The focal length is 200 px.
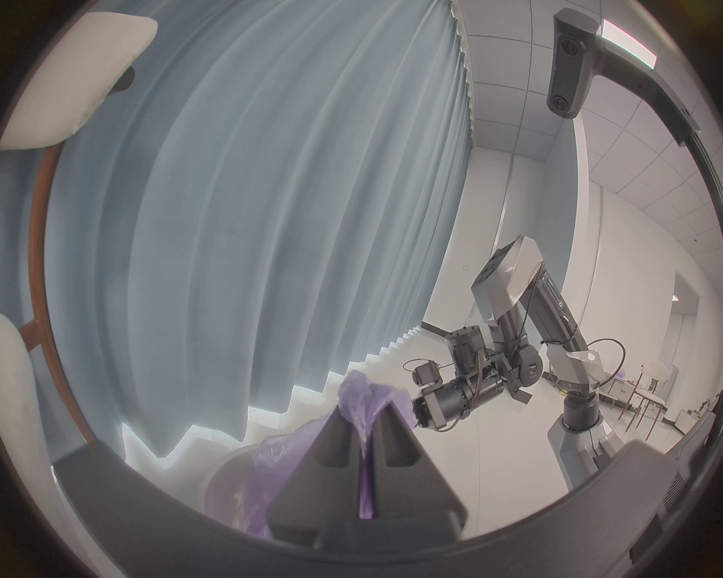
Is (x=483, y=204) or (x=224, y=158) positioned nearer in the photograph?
(x=224, y=158)

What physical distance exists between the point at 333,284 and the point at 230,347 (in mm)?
364

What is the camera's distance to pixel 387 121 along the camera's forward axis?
0.547m

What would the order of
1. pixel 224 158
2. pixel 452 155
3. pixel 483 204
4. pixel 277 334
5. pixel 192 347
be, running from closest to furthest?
1. pixel 224 158
2. pixel 192 347
3. pixel 277 334
4. pixel 452 155
5. pixel 483 204

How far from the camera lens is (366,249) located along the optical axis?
0.639 m

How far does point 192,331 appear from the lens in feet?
1.068

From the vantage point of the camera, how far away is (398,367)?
1.245m

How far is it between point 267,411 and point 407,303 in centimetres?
119.5

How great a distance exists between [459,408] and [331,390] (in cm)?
69.6

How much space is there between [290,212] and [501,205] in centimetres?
260.2

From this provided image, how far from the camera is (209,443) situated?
1.170 ft

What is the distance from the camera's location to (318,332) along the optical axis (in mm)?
657

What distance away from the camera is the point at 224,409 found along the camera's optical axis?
373 mm

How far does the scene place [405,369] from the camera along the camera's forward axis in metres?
1.239

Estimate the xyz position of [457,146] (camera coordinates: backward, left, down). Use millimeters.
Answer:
(-1323, -816, -1216)

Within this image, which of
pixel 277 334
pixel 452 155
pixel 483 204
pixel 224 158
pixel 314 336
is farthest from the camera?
pixel 483 204

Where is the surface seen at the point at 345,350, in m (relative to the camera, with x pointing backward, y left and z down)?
(-0.852, 0.070, 0.273)

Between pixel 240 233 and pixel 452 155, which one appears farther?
pixel 452 155

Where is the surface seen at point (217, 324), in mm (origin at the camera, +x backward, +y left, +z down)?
(-334, 288, 70)

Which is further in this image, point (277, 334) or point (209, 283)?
point (277, 334)

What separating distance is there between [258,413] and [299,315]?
14.05 inches

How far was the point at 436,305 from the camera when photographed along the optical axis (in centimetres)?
247.6

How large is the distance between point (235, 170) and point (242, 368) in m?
0.390
